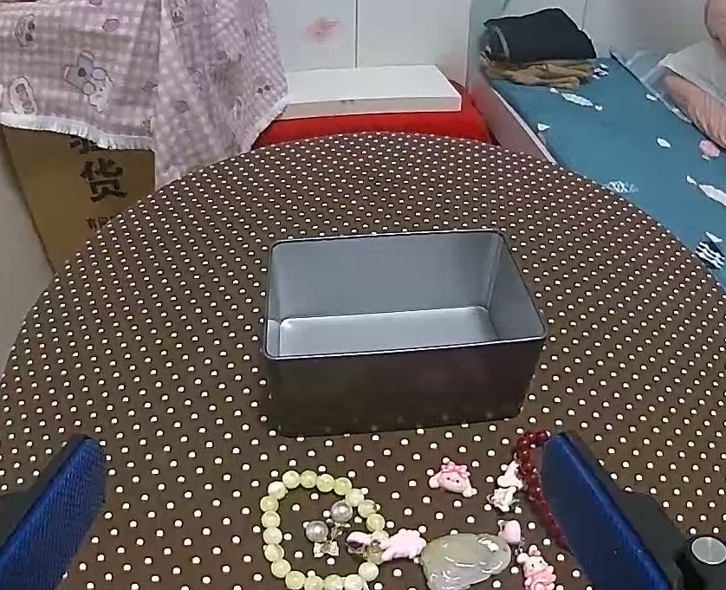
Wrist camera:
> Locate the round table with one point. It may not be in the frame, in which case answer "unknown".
[189, 314]
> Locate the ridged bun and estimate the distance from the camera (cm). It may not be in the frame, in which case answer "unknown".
unknown
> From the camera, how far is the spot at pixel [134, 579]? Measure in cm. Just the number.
22.8
